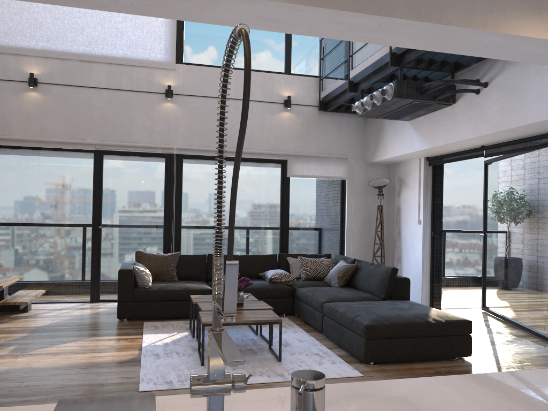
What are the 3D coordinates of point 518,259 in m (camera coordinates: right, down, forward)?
(2.85, 0.55, 5.52)

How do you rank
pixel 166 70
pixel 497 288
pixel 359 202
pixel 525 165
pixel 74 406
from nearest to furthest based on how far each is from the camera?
pixel 74 406
pixel 525 165
pixel 497 288
pixel 166 70
pixel 359 202

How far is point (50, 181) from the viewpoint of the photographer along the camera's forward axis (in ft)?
20.5

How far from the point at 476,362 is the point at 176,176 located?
14.4ft

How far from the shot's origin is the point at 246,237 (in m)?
6.92

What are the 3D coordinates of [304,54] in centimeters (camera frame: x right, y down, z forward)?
(46, -238, 714)

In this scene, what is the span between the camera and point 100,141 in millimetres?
6348

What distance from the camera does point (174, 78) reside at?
259 inches

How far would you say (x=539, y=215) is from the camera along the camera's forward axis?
16.7 feet

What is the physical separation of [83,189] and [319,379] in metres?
5.98

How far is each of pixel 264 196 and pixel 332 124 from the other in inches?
59.6

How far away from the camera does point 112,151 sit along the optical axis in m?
6.43

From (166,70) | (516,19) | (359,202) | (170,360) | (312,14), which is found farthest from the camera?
(359,202)

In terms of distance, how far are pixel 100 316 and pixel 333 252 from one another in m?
3.46

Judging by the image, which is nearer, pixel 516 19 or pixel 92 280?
pixel 516 19

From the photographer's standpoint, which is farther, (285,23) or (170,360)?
(170,360)

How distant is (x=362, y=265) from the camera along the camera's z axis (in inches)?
223

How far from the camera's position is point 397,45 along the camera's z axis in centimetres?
281

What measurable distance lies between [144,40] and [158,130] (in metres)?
1.23

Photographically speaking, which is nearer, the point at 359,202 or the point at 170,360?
the point at 170,360

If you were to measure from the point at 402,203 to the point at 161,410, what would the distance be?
20.4ft

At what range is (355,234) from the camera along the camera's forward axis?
7261 mm

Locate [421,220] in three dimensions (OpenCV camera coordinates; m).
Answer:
(2.01, 0.10, 6.45)
